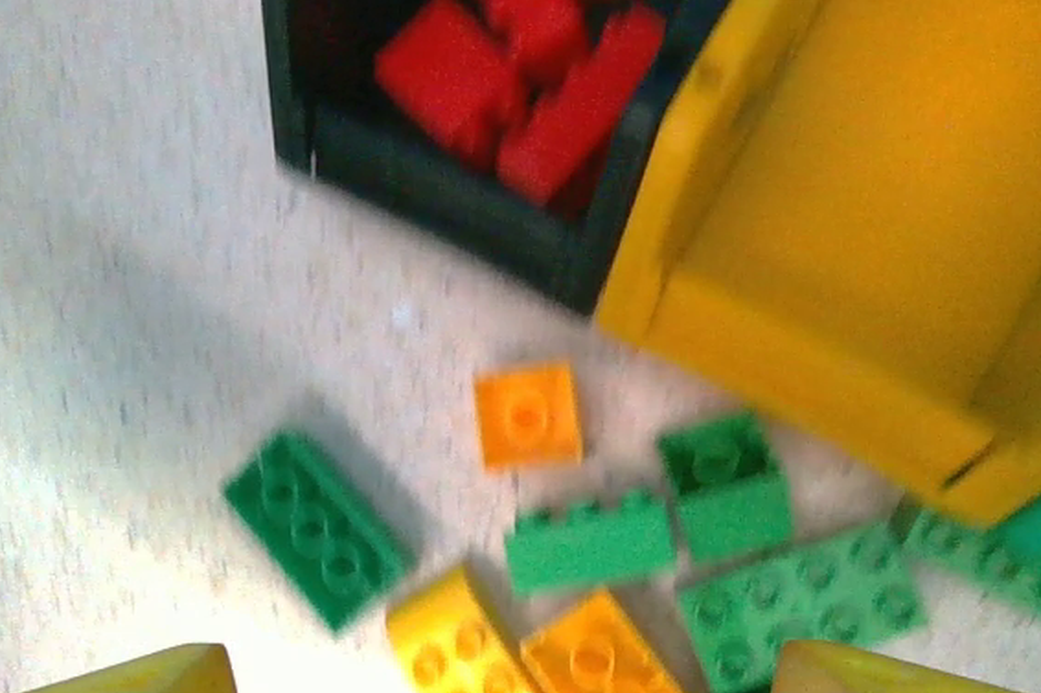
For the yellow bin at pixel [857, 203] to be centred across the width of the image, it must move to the left.
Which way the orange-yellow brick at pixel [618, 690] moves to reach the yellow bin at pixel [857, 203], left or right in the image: right.
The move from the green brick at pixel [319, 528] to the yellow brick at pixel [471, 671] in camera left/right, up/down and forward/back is 0.05 m right, 0.04 m down and 0.02 m back.
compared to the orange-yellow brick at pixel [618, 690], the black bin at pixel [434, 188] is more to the left in this shot.
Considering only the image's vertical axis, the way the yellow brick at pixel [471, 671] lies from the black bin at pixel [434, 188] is down.
